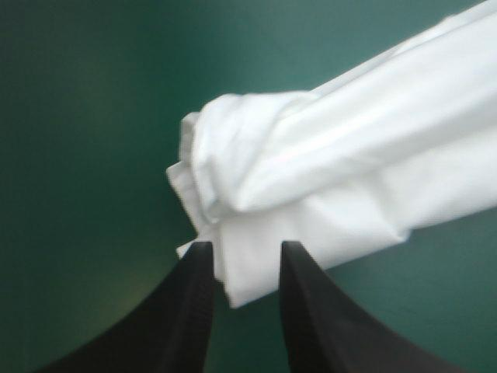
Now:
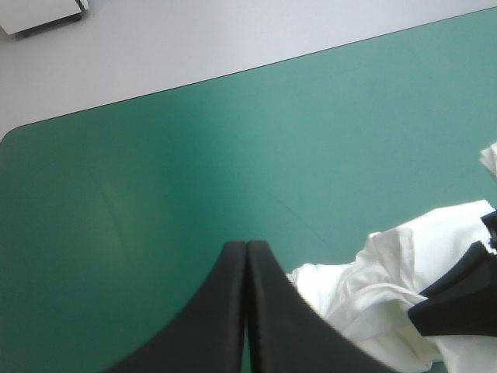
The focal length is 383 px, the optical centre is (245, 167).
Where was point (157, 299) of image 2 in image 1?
[34, 149]
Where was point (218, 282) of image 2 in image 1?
on the gripper
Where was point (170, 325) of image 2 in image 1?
on the gripper
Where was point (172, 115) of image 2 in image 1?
out of view
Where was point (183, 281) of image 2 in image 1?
[71, 122]
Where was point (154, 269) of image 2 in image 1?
[26, 106]
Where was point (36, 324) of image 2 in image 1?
out of view
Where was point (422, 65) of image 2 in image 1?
out of view
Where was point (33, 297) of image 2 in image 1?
out of view
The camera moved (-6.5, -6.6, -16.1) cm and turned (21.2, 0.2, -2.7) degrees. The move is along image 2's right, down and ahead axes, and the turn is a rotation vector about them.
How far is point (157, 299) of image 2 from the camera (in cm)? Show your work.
Same point in image 1: (34, 149)
Lens distortion: small
Corrected for the turn = (34, 149) rotated by (-21.2, -0.2, 2.7) degrees = (20, 284)
Parallax in x = 20 - 157 = -137 px
Pixels from centre = 20 - 245 = -225 px
Depth = (focal length * move right - pixels from centre * move ahead) / parallax = (383 * (-6.5) - (-225) * (-16.1)) / (-137) = (-2489.5 - 3622.5) / (-137) = -6112 / (-137) = 44.6 cm
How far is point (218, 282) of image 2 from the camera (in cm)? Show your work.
Same point in image 1: it moves with the camera, so can't triangulate
Depth by eye ≈ 9.0 cm
